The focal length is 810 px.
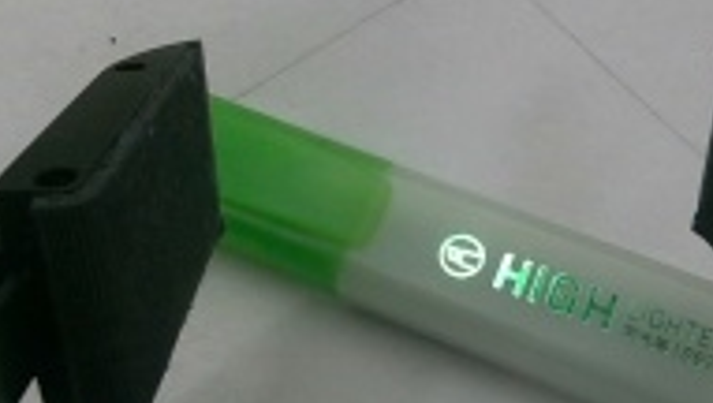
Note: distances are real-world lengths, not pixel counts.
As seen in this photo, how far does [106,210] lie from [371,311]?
6.8 cm

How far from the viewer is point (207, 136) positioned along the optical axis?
11.0cm

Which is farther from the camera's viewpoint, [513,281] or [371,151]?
[371,151]

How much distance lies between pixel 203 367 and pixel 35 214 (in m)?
0.065

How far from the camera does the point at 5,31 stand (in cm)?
16.9

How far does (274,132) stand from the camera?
0.459 ft

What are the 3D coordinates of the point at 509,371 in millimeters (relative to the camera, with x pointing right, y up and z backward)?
(25, -28, -133)

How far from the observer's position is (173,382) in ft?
0.442

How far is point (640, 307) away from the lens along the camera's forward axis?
121mm

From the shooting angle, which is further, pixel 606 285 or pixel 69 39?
pixel 69 39

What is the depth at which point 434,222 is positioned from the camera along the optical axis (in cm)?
13.0

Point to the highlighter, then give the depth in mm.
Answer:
[509, 292], 124 mm

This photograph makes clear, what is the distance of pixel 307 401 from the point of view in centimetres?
13.2

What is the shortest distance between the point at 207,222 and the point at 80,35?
0.077 meters

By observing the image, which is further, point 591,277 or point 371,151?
point 371,151

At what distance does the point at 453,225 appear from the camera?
129mm

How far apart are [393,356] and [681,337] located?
4.6 centimetres

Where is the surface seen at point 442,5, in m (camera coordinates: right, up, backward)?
(0.018, 0.041, -0.168)
